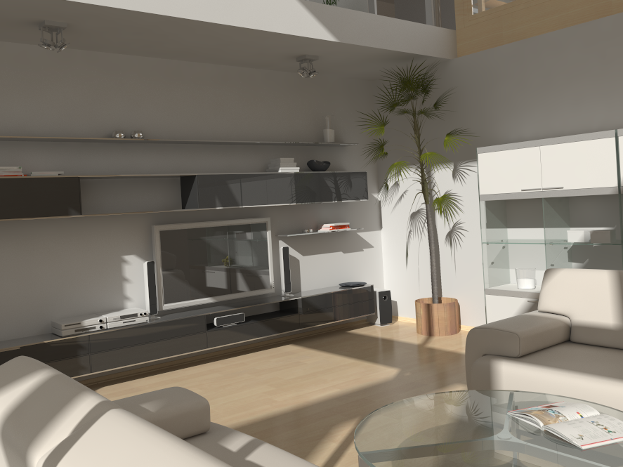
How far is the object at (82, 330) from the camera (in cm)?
482.6
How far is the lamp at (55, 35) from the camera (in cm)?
435.2
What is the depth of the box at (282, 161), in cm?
607.9
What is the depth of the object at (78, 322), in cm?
482.6
